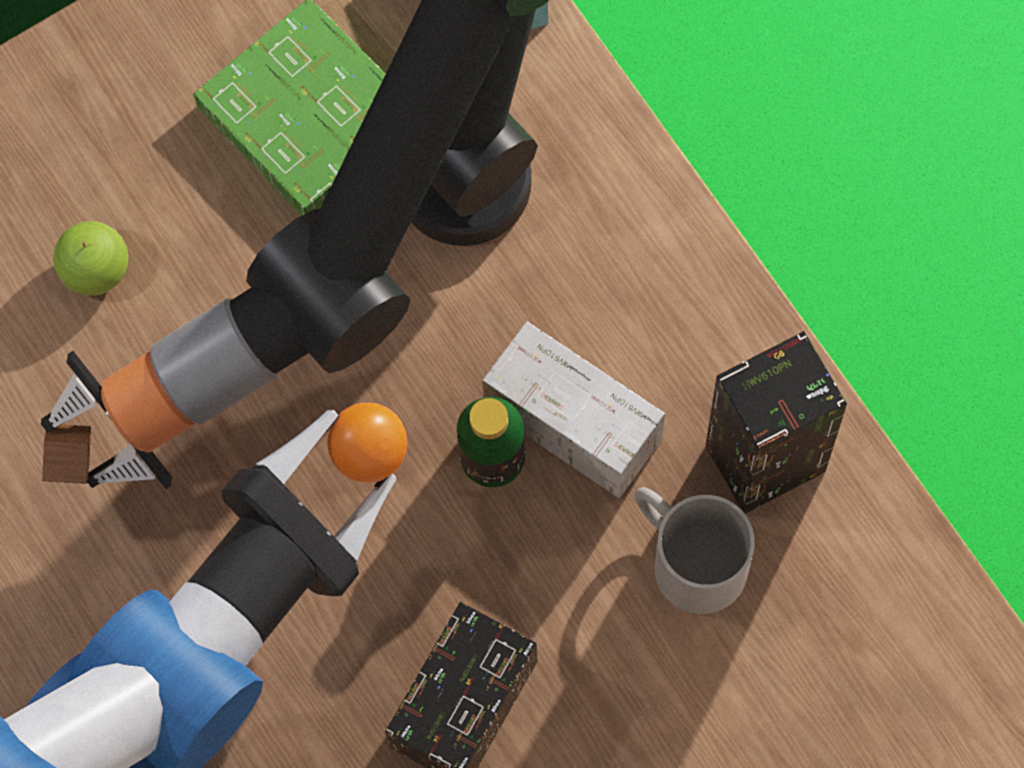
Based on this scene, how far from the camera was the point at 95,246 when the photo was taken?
2314 mm

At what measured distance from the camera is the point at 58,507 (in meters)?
2.31

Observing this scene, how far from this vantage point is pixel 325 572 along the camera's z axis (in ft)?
7.04

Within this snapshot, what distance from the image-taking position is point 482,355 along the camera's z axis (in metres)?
2.34

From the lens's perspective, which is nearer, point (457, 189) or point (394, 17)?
point (457, 189)

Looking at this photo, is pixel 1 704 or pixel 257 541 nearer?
pixel 257 541

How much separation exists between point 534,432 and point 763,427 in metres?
0.25

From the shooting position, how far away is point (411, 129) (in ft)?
6.78

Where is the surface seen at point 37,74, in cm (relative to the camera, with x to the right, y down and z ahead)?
(-41.4, -27.0, 242.5)

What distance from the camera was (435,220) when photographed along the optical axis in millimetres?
2338

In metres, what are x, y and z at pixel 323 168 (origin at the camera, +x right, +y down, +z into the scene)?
(-0.160, -0.183, 2.360)

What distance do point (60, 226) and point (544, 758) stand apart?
618 millimetres

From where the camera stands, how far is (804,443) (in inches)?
85.30

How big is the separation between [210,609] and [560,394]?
349 mm

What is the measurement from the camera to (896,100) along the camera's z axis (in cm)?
328.2

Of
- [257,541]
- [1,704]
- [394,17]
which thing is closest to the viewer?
[257,541]

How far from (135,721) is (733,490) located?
54.7 cm
